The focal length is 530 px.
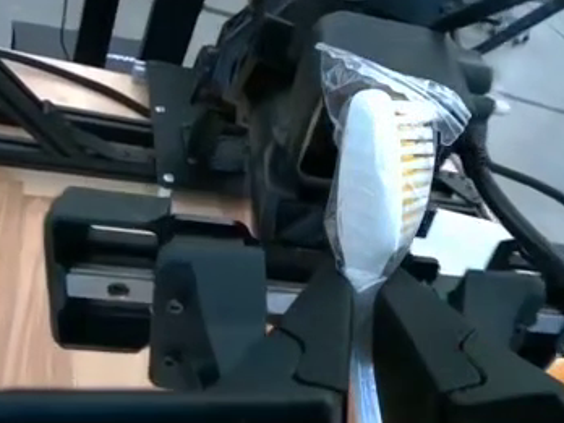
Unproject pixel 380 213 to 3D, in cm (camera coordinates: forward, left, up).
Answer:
(9.6, -1.8, 0.0)

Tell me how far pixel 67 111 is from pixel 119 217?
426 mm

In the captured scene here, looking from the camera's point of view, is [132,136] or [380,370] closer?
[380,370]

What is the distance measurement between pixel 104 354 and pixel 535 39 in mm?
5763

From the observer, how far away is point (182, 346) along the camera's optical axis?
15.8 cm

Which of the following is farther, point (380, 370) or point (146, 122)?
point (146, 122)

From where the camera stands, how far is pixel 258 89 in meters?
0.28

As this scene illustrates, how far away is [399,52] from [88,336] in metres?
0.13

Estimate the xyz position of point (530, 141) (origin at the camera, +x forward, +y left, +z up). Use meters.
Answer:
(3.409, -1.672, 0.468)

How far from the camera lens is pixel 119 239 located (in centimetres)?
16.0

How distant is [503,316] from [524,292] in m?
0.01

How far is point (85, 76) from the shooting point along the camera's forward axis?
1.942 ft

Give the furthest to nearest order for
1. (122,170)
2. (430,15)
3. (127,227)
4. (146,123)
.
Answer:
(146,123)
(122,170)
(430,15)
(127,227)

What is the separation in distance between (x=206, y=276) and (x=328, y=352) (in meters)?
0.08

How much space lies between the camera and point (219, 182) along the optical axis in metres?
0.54

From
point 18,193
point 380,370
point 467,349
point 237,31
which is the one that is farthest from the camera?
point 18,193

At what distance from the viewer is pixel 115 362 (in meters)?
0.39

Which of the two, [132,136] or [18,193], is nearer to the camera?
[18,193]

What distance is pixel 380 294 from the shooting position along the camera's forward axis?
0.09m

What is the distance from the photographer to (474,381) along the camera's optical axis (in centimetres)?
6.0

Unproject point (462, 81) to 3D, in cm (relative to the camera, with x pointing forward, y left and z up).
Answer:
(15.6, -5.5, 4.0)

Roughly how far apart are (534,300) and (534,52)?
18.159ft

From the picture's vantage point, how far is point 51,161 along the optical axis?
18.97 inches
